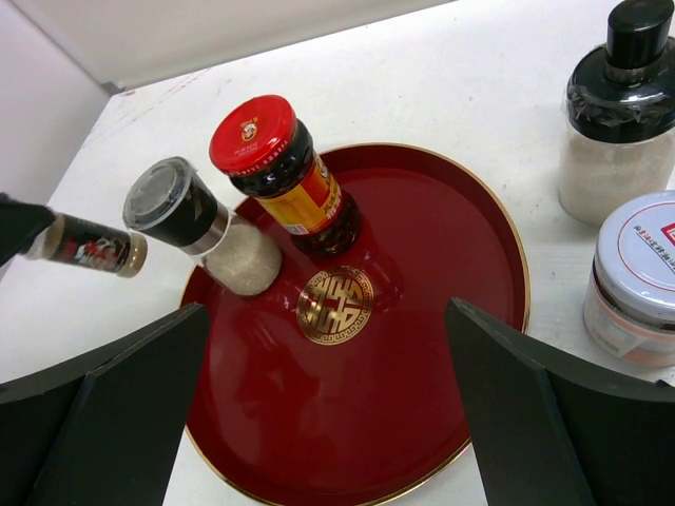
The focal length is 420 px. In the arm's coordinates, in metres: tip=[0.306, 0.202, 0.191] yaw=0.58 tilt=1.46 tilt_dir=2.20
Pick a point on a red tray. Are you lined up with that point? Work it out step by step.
Red tray: pixel (303, 422)
Where the gripper would land, going straight down: (436, 409)
Gap right in the image ≈ -0.101 m
Gap up in the image ≈ 0.001 m
Image right, in the arm's axes = (cos(yaw), sin(yaw)) = (cos(0.58), sin(0.58)) = (0.836, 0.548)
Image up, in the arm's axes = (-sin(yaw), cos(yaw)) = (-0.548, 0.836)
Move = gap right · image right + gap up · image up = -0.101 · (0.836, 0.548) + 0.001 · (-0.548, 0.836) = (-0.085, -0.055) m
New position = tip + move = (0.306, 0.202) + (-0.085, -0.055) = (0.221, 0.147) m
Distance to move = √((-0.085)² + (-0.055)²) = 0.101 m
Lined up (within 0.02 m)? 0.101 ≥ 0.02, so no
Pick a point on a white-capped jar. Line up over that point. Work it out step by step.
White-capped jar: pixel (629, 308)
Where the gripper would land, going straight down: (436, 409)
Gap right in the image ≈ 0.110 m
Gap up in the image ≈ 0.016 m
Image right, in the arm's axes = (cos(yaw), sin(yaw)) = (cos(0.58), sin(0.58)) = (0.836, 0.548)
Image up, in the arm's axes = (-sin(yaw), cos(yaw)) = (-0.548, 0.836)
Move = gap right · image right + gap up · image up = 0.110 · (0.836, 0.548) + 0.016 · (-0.548, 0.836) = (0.083, 0.074) m
New position = tip + move = (0.306, 0.202) + (0.083, 0.074) = (0.389, 0.276) m
Distance to move = √(0.083² + 0.074²) = 0.111 m
Lined up before moving (within 0.02 m)? 0.111 ≥ 0.02, so no
